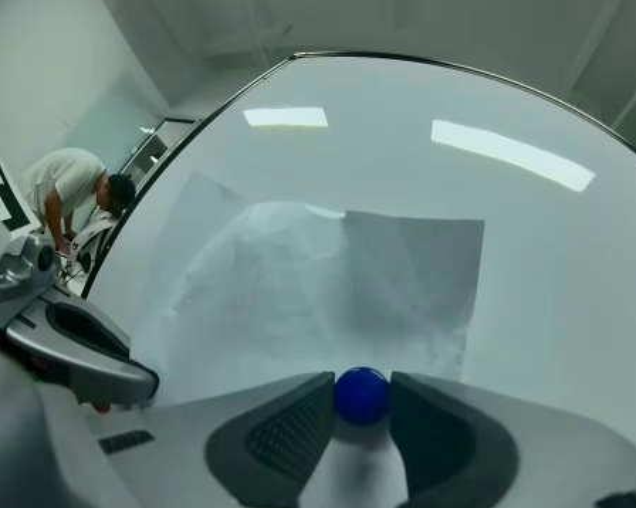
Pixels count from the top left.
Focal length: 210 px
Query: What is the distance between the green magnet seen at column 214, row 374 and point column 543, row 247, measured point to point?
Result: I can't find the green magnet in this picture.
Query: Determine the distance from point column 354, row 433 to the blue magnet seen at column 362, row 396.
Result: 2.0 cm
